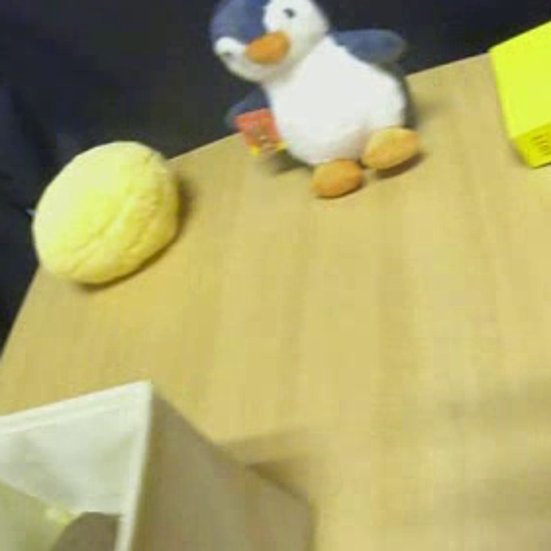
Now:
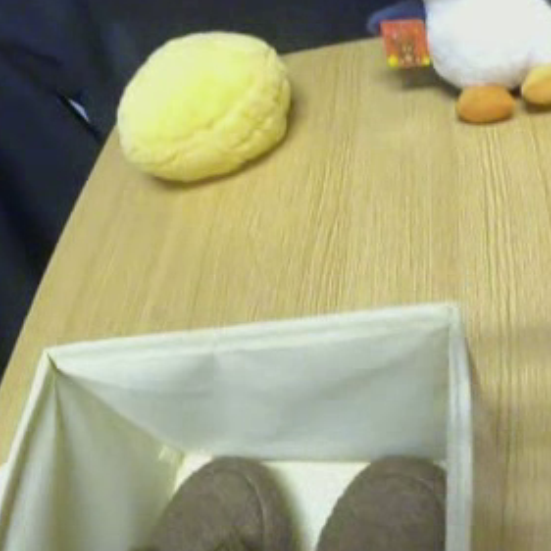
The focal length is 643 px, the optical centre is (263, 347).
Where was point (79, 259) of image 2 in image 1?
[20, 359]
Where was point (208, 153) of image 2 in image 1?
[106, 258]
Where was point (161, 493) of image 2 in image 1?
[44, 543]
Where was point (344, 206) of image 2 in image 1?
[216, 291]
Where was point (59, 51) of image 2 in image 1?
[11, 166]
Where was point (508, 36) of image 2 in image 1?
[341, 110]
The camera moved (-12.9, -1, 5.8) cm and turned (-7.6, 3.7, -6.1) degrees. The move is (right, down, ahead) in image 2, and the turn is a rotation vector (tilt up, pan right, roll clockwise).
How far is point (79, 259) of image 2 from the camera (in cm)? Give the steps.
In image 1: (20, 359)
Lens distortion: too large to triangulate
Depth ≈ 58.5 cm
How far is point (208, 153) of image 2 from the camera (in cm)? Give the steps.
In image 1: (106, 258)
Lens distortion: too large to triangulate
Depth ≈ 50.8 cm
